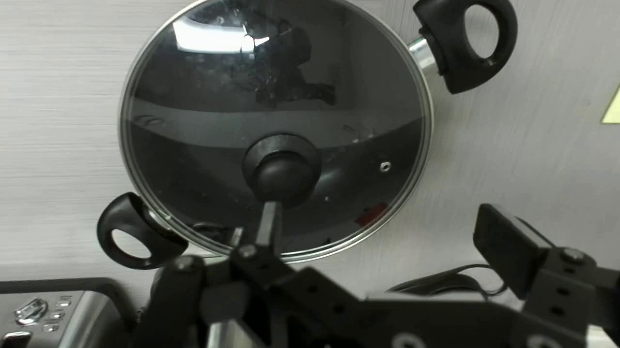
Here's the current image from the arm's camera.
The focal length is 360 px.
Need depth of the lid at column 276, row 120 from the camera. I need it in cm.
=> 26.1 centimeters.
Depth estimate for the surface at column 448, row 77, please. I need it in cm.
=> 26.4 centimeters.
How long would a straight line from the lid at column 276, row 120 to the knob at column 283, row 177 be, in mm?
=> 48 millimeters.
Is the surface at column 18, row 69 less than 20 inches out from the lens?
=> Yes.
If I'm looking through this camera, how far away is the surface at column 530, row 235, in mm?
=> 130 millimeters.
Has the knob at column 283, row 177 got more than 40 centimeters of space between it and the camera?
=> No.
